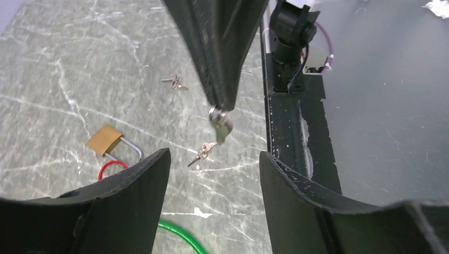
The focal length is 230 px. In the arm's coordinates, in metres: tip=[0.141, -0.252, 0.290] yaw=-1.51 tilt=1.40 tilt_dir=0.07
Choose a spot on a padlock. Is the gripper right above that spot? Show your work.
Padlock: at (106, 137)
Spot straight below the gripper: (227, 218)
Offset right in the picture ≈ -0.239 m
Offset up in the picture ≈ 0.145 m
Picture right, in the arm's axes = (cos(yaw), sin(yaw)) = (cos(-1.51), sin(-1.51)) = (0.061, -0.998)
Picture up, in the arm's axes = (-sin(yaw), cos(yaw)) = (0.998, 0.061)
Move = offset right × picture right + offset up × picture up = -0.239 × (0.061, -0.998) + 0.145 × (0.998, 0.061) = (0.130, 0.247) m
Target = tip + move = (0.141, -0.252) + (0.130, 0.247) = (0.271, -0.005) m
Distance to move = √(0.130² + 0.247²) = 0.279 m
Lined up (within 0.02 m)? 0.279 ≥ 0.02, so no
